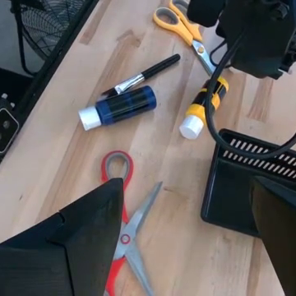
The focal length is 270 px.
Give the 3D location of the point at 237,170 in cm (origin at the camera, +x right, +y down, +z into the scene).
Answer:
(11.9, 3.0, 34.4)

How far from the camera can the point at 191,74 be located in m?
0.407

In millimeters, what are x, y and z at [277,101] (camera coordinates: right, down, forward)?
(200, -72, 398)

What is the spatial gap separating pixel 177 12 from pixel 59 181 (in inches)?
13.04

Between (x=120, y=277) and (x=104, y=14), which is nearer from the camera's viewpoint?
(x=120, y=277)

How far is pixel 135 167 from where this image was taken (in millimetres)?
339

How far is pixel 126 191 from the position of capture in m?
0.326

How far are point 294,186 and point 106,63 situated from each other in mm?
318

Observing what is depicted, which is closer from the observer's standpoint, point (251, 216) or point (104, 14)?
point (251, 216)

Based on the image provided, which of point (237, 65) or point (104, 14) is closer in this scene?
point (237, 65)

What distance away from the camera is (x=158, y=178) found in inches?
13.20

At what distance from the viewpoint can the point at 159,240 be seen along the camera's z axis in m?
0.305

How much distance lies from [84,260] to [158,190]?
0.855 ft

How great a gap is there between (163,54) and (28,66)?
1.188 meters

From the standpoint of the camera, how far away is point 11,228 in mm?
302

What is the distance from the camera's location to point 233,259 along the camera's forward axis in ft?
0.988

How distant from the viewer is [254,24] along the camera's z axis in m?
0.208
